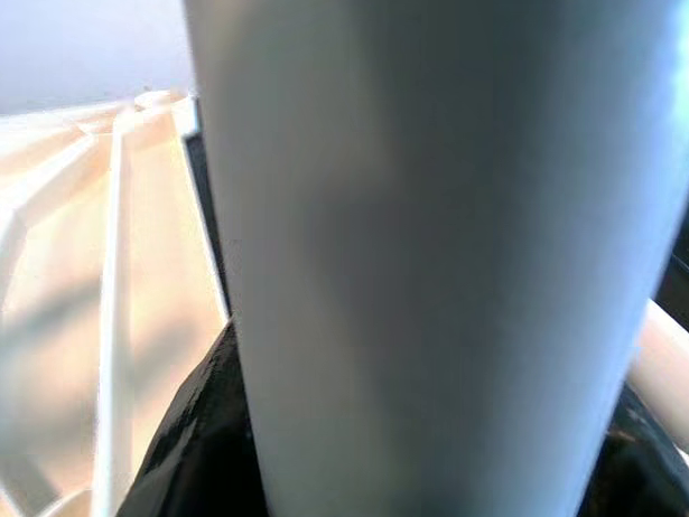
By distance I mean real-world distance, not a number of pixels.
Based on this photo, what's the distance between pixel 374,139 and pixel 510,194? A string stretched from pixel 374,139 to pixel 510,194 would measure 0.015 m.
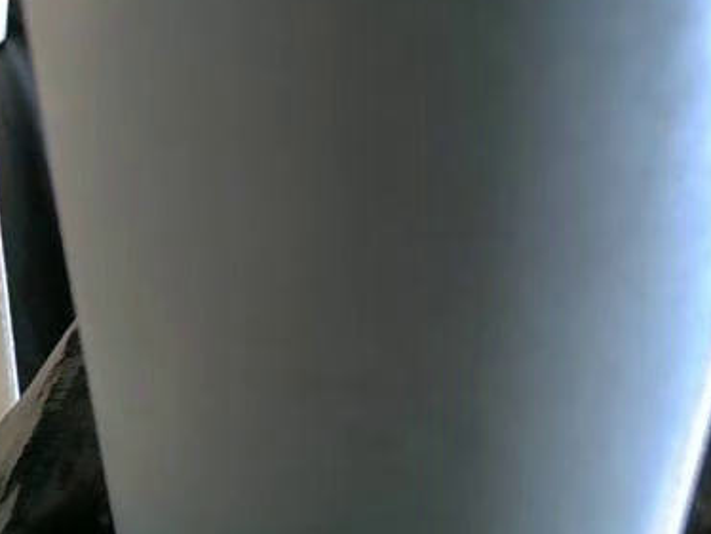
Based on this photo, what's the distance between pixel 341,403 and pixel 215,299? A string stretched from pixel 341,403 to pixel 215,299 would measure 0.012 m.
